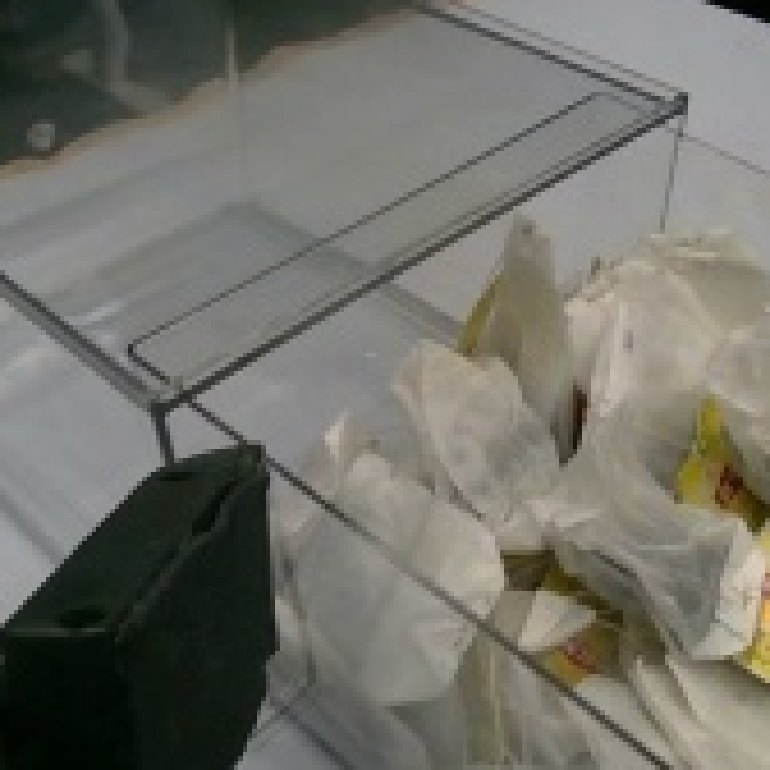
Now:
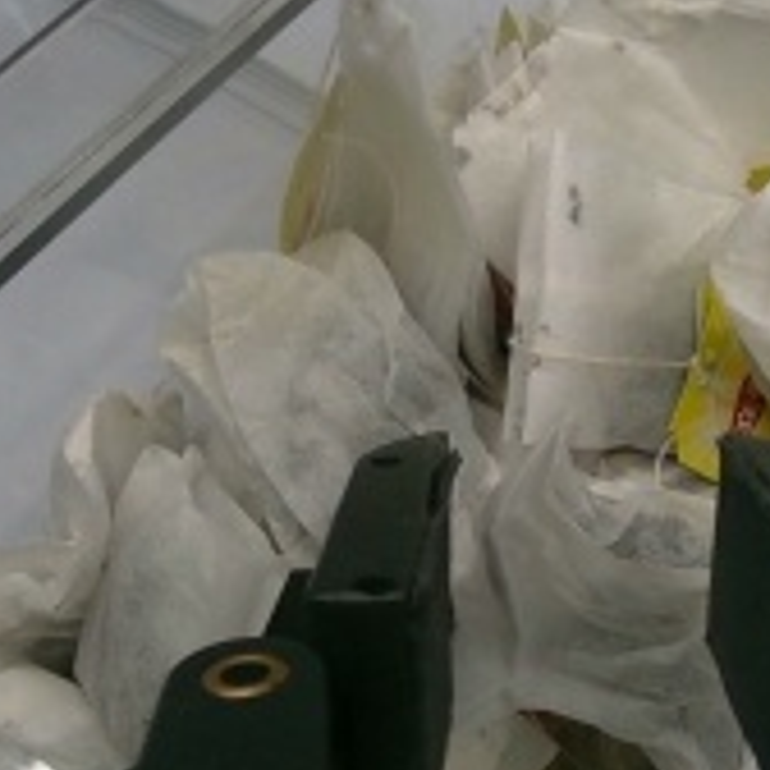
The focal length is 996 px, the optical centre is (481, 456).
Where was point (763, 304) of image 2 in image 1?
[731, 393]
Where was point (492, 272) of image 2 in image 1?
[576, 384]
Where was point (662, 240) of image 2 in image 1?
[679, 376]
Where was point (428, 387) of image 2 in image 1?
[535, 432]
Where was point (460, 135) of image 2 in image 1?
[567, 307]
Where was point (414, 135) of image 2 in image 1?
[542, 303]
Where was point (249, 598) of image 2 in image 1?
[422, 521]
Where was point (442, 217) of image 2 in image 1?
[552, 346]
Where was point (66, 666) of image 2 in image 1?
[286, 584]
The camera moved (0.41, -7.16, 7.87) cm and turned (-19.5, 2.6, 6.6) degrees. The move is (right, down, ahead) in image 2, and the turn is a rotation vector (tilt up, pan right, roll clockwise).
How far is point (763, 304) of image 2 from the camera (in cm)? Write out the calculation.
Same point in image 1: (731, 393)
Lens distortion: small
Corrected for the turn = (731, 393) rotated by (19.5, -2.6, -6.6) degrees = (673, 5)
Parallax in y = 5 − 304 = -299 px
Pixels from centre = 5 − 456 = -451 px
Depth = (focal length × move down − pixels from centre × move ahead) ÷ parallax = (996 × (-7.16) − (-451) × 7.87) ÷ (-299) = (-7131.36 − (-3549.37)) ÷ (-299) = -3581.99 ÷ (-299) = 12.0 cm
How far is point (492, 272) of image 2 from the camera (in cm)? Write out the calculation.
Same point in image 1: (576, 384)
Lens distortion: small
Corrected for the turn = (576, 384) rotated by (19.5, -2.6, -6.6) degrees = (506, 13)
Parallax in y = 13 − 272 = -259 px
Pixels from centre = 13 − 456 = -443 px
Depth = (focal length × move down − pixels from centre × move ahead) ÷ parallax = (996 × (-7.16) − (-443) × 7.87) ÷ (-259) = (-7131.36 − (-3486.41)) ÷ (-259) = -3644.95 ÷ (-259) = 14.1 cm
